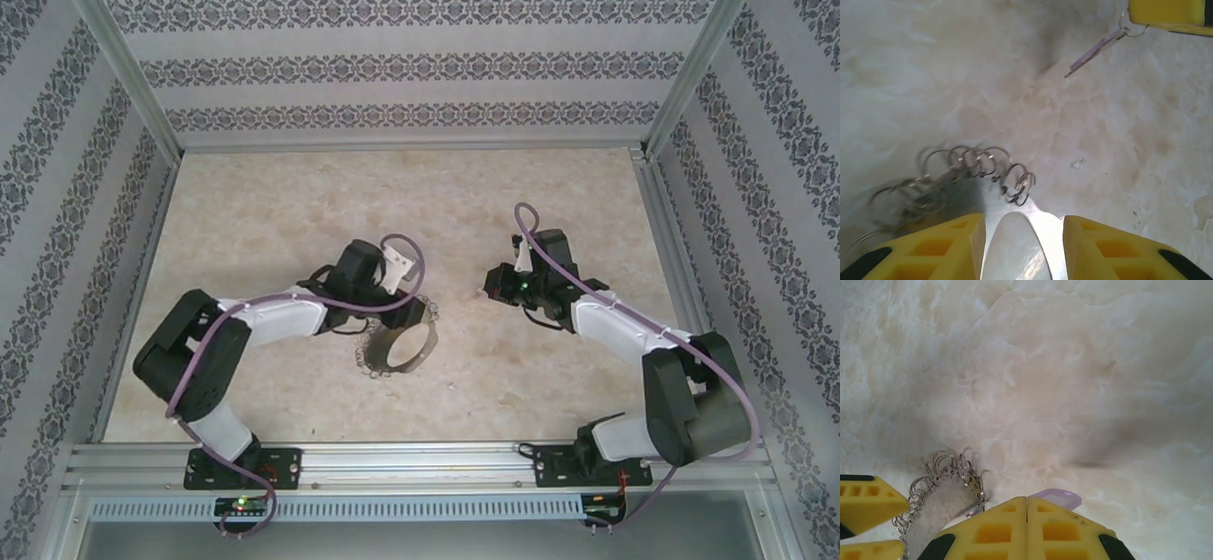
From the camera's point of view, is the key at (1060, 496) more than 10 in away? No
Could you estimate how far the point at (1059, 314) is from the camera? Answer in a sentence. The point at (1059, 314) has a depth from the camera of 7 in.
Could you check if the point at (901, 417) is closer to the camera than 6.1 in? No
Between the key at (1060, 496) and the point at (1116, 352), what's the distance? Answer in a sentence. The Euclidean distance from the key at (1060, 496) to the point at (1116, 352) measures 4 in.
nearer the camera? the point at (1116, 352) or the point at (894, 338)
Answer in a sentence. Between the point at (894, 338) and the point at (1116, 352), the nearer to the camera turns out to be the point at (1116, 352).
